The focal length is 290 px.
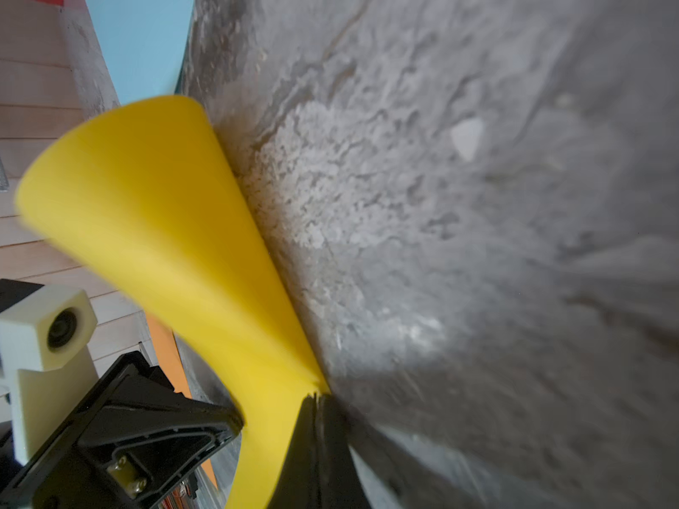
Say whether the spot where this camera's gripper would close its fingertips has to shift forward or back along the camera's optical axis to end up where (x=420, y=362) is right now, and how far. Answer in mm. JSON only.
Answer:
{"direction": "back", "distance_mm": 30}

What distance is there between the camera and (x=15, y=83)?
484 millimetres

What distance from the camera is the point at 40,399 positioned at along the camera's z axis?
0.445 feet

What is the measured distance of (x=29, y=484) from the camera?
0.120m

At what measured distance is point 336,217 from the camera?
0.073 metres

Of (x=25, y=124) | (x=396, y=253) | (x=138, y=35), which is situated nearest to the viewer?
(x=396, y=253)

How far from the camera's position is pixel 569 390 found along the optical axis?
1.81 inches

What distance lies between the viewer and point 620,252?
3.9cm

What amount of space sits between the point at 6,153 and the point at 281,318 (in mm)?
752

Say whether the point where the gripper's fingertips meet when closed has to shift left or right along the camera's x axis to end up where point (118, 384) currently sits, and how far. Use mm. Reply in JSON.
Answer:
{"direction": "left", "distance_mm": 126}

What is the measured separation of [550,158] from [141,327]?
27.98 inches

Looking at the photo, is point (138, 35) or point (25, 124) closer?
point (138, 35)

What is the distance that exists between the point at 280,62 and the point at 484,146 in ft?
0.190

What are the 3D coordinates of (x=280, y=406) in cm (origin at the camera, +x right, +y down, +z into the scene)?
(-2.5, 5.9, 11.8)

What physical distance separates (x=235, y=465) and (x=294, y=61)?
0.829 ft

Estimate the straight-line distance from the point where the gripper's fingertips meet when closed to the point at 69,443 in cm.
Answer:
14.0

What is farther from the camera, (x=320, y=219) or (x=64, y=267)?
(x=64, y=267)

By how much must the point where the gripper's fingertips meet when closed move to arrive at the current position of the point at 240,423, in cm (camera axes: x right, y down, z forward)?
(-5.2, 4.2, 6.8)

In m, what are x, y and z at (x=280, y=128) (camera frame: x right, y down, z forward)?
(-0.018, -0.034, 0.082)

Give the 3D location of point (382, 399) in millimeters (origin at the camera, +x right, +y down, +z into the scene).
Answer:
(11, 36, 77)

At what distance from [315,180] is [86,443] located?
17.1 cm

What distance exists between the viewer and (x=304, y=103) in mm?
72

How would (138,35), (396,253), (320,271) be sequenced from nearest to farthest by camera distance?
1. (396,253)
2. (320,271)
3. (138,35)

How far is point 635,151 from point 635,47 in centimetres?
1.0

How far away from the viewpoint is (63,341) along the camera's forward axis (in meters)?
0.135

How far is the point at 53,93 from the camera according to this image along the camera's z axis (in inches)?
20.46

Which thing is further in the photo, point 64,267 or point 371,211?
point 64,267
